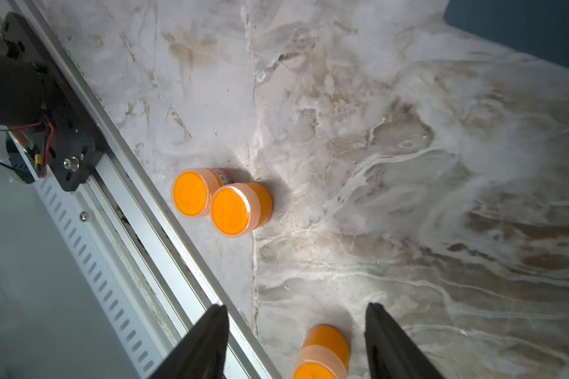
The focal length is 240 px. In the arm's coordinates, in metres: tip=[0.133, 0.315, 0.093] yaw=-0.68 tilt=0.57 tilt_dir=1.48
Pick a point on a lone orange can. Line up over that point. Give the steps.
Lone orange can: pixel (324, 359)
Spot straight below the gripper: (335, 256)
Error right in the image ≈ -0.001 m
Error up in the image ≈ -0.051 m
Image right, in the arm's axes = (cos(yaw), sin(yaw)) = (cos(-0.68), sin(-0.68)) = (0.778, -0.629)
Image up, in the arm's axes = (-sin(yaw), cos(yaw)) = (0.629, 0.778)
Move = error right × image right + error up × image up = -0.001 × (0.778, -0.629) + (-0.051) × (0.629, 0.778) = (-0.033, -0.039) m
Goal = tip + move = (0.133, 0.315) + (-0.033, -0.039) = (0.100, 0.276) m
Length of the move = √((-0.033)² + (-0.039)²) = 0.051 m
Already lined up (within 0.02 m)? 0.051 ≥ 0.02, so no
